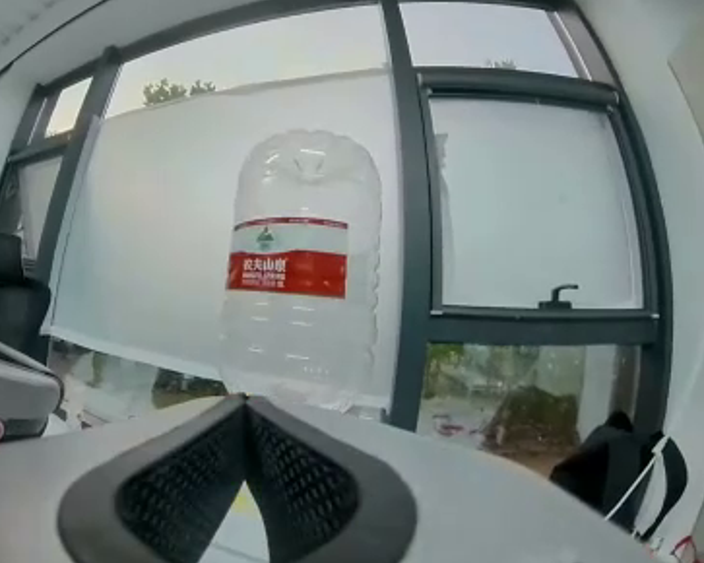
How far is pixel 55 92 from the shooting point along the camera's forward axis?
1154mm

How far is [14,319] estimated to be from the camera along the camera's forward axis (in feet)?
1.64

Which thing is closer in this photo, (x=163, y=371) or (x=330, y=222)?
(x=330, y=222)

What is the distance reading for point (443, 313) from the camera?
2.793 ft

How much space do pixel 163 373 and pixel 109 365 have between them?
0.989 feet

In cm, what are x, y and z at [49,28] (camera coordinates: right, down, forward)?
(-172.9, -163.3, 78.2)

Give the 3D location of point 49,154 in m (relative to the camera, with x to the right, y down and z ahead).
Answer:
(-1.743, -0.773, 1.032)

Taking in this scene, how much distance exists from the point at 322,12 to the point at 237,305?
145.0 centimetres

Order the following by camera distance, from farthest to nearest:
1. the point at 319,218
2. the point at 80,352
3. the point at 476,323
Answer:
the point at 80,352, the point at 476,323, the point at 319,218

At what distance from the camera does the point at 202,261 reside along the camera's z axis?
952 mm

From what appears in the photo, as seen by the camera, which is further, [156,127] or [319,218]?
[156,127]

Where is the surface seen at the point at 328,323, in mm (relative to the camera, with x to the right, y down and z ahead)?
(-27, 50, 356)

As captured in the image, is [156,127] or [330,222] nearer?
[330,222]

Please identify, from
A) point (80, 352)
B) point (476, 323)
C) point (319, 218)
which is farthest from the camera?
point (80, 352)

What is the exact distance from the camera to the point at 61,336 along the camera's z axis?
0.93 meters

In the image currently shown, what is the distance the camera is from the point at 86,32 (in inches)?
35.42

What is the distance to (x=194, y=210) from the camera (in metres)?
0.97

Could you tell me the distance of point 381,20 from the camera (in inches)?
40.95

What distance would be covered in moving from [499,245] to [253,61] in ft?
3.97

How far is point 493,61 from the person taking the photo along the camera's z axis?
1.01 meters

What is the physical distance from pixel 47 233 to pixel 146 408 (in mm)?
1027

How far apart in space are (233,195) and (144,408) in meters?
0.96

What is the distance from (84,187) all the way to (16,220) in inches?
31.15
